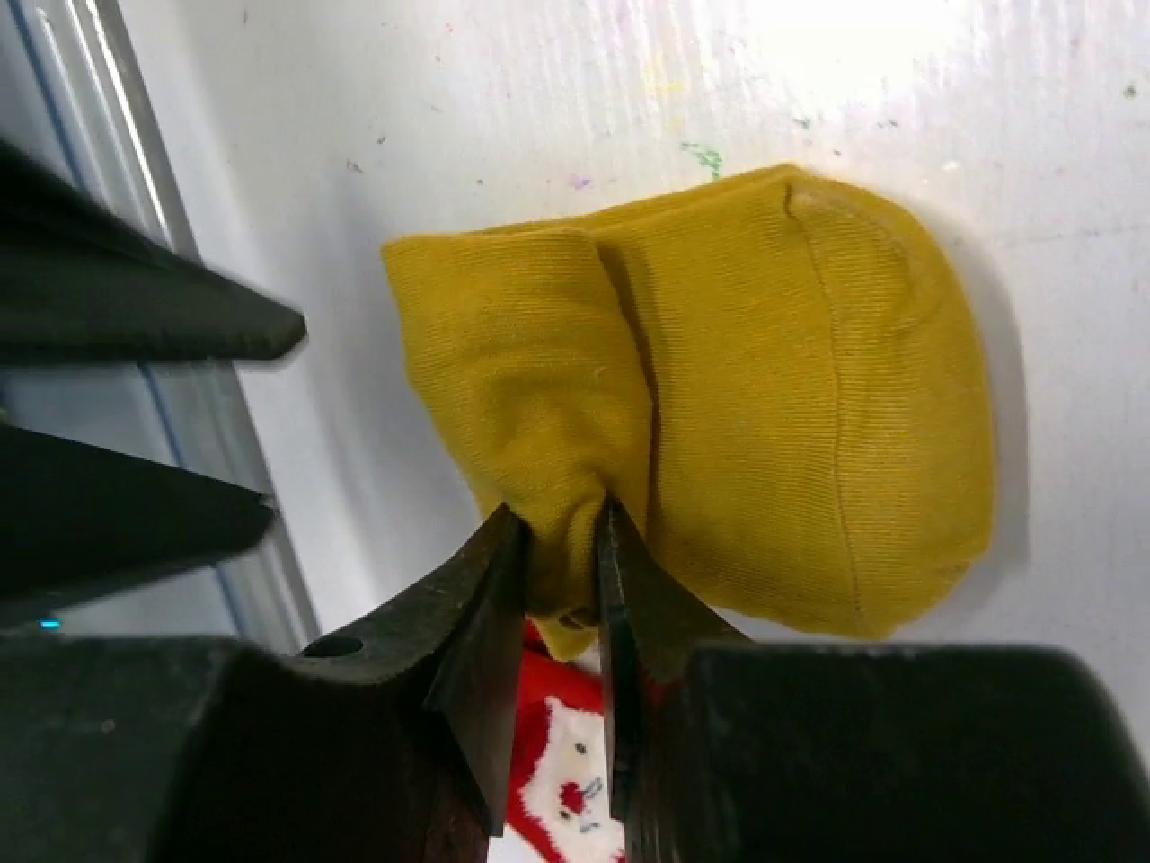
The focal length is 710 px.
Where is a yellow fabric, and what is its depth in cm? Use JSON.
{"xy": [741, 355], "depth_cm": 12.3}
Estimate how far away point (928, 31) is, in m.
0.099
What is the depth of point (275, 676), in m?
0.041
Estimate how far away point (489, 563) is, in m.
0.106
